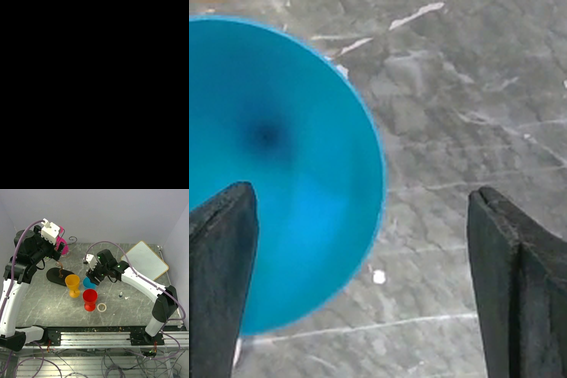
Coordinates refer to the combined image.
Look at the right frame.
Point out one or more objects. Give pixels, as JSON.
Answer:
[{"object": "blue glass", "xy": [213, 165]}]

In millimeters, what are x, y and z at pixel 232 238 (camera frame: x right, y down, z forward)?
(-29, 10, 123)

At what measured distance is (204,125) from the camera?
215mm

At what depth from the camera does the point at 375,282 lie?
332mm

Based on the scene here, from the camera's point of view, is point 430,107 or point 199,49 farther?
point 430,107

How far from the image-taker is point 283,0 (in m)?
0.297

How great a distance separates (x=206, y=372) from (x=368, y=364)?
0.244 meters

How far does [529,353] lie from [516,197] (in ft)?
0.784

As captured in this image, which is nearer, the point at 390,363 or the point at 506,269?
the point at 506,269

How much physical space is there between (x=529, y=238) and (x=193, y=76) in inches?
4.62

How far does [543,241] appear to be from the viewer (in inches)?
4.17

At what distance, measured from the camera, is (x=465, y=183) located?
1.064 feet

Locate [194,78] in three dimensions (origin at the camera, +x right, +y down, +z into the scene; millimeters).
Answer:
(-56, -33, 179)

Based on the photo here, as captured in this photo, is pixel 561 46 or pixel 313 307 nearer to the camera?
pixel 313 307

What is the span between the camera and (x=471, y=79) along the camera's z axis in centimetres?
31.3

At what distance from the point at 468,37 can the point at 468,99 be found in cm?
3.3

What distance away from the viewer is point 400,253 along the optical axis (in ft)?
1.082

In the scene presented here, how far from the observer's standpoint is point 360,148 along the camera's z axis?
0.169 meters
